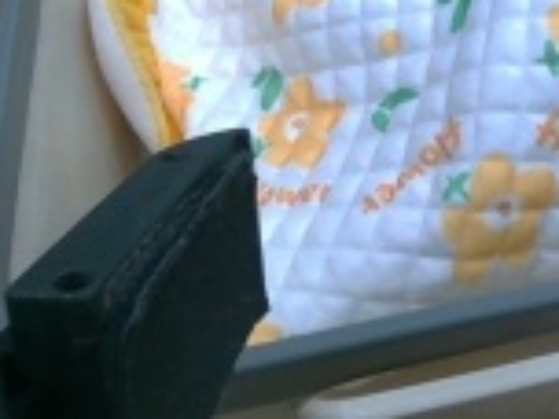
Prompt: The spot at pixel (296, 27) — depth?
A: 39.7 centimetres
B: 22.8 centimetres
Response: B

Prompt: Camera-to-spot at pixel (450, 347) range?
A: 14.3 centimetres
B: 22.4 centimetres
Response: A

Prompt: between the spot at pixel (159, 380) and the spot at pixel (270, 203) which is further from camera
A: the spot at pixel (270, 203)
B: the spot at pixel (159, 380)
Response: A

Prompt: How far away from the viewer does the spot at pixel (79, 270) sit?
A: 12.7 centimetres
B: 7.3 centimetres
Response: B

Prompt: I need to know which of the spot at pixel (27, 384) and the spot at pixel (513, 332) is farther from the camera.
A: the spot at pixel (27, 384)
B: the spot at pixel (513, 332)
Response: B

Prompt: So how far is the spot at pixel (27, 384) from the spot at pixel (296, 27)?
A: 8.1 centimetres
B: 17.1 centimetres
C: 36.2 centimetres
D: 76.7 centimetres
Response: B

